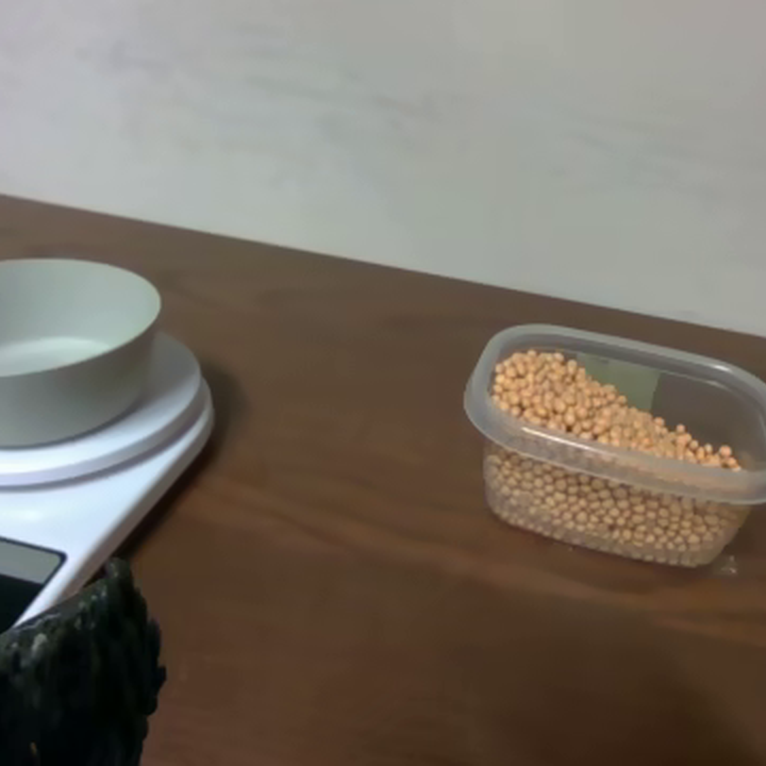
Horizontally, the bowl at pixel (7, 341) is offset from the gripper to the left.
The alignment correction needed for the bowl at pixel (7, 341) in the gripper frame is 249 mm left and 60 mm down.
